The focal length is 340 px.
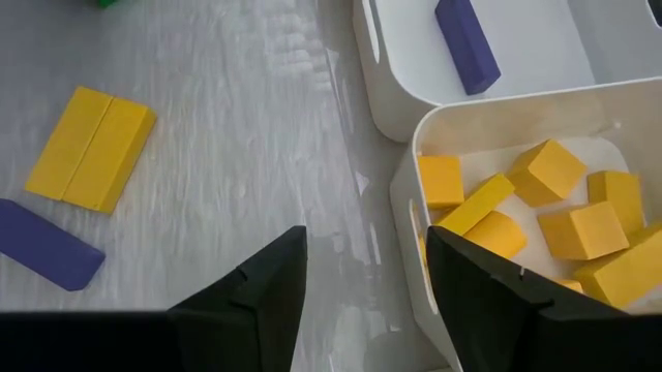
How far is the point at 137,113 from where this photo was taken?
223mm

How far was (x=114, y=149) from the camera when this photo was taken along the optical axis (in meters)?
0.217

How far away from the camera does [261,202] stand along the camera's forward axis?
228 mm

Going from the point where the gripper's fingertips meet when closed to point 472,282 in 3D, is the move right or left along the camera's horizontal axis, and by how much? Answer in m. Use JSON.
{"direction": "right", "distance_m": 0.023}

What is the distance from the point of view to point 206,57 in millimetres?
251

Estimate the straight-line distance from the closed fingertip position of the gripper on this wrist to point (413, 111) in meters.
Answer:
0.099

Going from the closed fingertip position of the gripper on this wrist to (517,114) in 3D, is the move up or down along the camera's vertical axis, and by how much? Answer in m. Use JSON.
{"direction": "up", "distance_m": 0.059}

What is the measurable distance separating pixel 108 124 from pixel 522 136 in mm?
278

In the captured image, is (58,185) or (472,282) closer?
(472,282)

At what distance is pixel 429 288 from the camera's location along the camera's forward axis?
0.178 meters

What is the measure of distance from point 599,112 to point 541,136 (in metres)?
0.035

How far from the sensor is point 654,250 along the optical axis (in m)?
0.201

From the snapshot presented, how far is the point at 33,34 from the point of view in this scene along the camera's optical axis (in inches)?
9.78

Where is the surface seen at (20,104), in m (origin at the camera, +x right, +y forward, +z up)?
(-0.219, 0.236, 0.058)

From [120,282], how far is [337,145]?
0.169 m

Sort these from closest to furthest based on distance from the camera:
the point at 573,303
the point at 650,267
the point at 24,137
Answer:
the point at 573,303
the point at 650,267
the point at 24,137

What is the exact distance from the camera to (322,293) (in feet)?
0.713

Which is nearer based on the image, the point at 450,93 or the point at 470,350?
the point at 470,350

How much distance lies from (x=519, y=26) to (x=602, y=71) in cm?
7.0

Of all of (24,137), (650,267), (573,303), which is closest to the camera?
(573,303)

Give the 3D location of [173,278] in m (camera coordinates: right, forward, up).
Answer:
(-0.100, 0.214, -0.059)

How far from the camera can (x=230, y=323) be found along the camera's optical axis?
0.048 metres

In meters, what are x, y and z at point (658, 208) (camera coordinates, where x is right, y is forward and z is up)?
(0.226, 0.227, -0.015)

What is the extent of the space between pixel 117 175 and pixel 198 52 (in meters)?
0.108

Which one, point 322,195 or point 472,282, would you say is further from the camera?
point 322,195

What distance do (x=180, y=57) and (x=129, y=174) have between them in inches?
3.74

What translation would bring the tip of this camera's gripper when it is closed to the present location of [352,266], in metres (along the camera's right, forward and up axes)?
(0.005, 0.113, -0.034)
